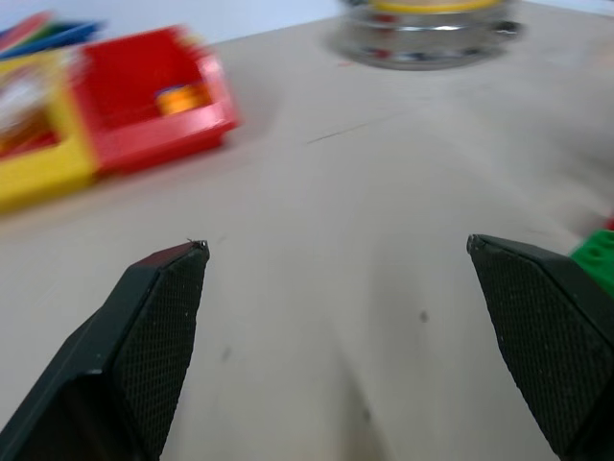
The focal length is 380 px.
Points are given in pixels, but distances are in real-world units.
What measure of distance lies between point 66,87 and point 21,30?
0.617ft

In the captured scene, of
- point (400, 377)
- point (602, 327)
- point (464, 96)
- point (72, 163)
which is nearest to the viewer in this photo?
point (602, 327)

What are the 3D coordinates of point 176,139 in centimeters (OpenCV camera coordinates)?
(-9.8, -6.9, 28.4)

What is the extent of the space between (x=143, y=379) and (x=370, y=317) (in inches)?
5.41

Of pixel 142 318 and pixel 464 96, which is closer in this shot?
pixel 142 318

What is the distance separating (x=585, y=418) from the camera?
6.1 cm

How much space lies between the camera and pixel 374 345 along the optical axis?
17.6 centimetres

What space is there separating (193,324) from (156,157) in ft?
0.801

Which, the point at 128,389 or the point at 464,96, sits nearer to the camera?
the point at 128,389

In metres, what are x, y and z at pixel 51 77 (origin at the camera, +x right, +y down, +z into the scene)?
(-0.199, -0.121, 0.290)

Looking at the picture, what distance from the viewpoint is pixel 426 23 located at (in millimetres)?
398

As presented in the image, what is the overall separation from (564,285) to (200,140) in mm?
276

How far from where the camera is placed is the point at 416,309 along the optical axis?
186mm

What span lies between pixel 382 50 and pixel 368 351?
14.77 inches

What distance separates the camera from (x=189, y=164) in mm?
311

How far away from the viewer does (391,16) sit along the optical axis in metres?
0.413

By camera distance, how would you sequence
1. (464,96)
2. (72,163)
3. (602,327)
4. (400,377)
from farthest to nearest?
(464,96), (72,163), (400,377), (602,327)

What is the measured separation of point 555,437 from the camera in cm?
6.8

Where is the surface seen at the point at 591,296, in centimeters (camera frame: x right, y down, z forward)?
(4.9, 1.1, 6.5)

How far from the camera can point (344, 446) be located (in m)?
0.145

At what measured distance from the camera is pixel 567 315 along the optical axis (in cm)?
6.5

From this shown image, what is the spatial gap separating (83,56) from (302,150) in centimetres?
22.0
